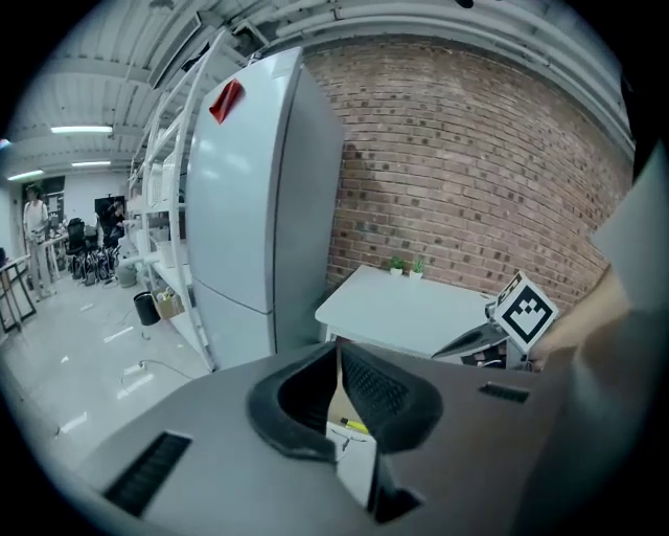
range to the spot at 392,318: 436 mm.
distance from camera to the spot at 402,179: 741 mm.
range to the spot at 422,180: 707 mm.
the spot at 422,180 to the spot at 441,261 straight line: 449 mm.
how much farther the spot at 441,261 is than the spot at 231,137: 432 mm.
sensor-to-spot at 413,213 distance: 769 mm.
